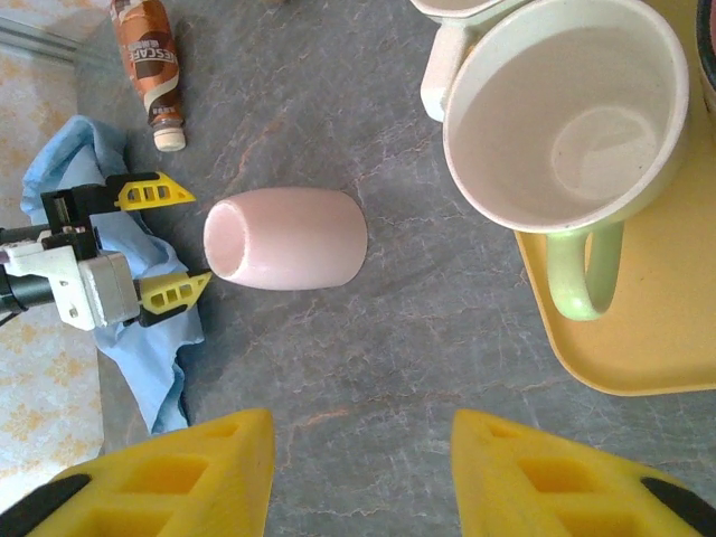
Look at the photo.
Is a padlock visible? No
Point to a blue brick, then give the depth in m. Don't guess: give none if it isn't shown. none
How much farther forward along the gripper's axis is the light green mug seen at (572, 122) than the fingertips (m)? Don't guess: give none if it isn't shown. 0.17 m
